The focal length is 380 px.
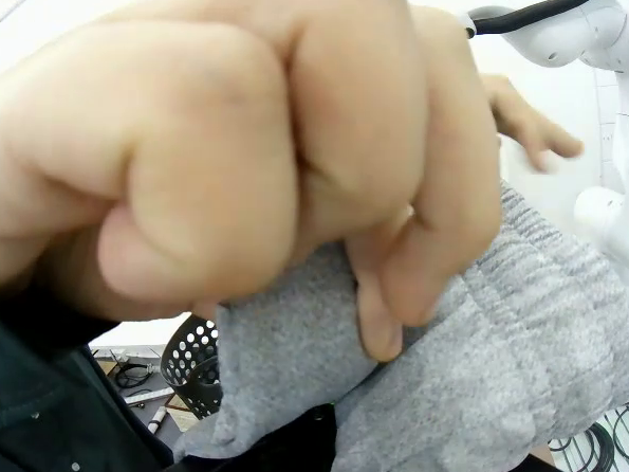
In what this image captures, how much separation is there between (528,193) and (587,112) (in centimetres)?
50.7

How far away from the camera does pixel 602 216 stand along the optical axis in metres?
0.539

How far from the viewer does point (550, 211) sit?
1.565 metres

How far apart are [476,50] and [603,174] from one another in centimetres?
87.8

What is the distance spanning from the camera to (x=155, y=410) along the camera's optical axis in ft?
5.838

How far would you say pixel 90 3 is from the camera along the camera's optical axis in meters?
1.415

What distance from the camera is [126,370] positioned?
6.852ft

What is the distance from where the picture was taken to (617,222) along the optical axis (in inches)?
19.62

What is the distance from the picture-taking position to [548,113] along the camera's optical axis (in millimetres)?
1420

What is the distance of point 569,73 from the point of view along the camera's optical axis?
1342 millimetres

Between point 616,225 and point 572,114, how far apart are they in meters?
1.248

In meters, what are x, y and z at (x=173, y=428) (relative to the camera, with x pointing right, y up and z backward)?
(-0.707, -0.967, -1.670)

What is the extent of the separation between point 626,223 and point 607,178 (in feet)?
4.569

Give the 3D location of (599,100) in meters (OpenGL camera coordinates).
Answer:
(1.348, 0.649, -1.363)

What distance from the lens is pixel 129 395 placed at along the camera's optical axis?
1.885 m

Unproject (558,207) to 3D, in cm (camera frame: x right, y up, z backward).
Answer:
(115.9, 14.0, -155.6)
